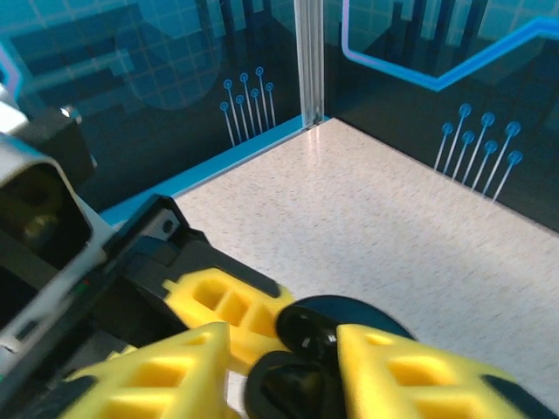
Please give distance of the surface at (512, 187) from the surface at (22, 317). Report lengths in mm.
approximately 603 millimeters
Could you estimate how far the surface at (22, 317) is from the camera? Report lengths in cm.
approximately 10.7 centimeters
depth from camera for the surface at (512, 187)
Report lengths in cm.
approximately 51.8 centimeters
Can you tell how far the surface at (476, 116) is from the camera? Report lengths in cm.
approximately 51.0 centimeters
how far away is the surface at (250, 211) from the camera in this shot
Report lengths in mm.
approximately 589 millimeters
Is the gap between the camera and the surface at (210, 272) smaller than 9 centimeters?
no
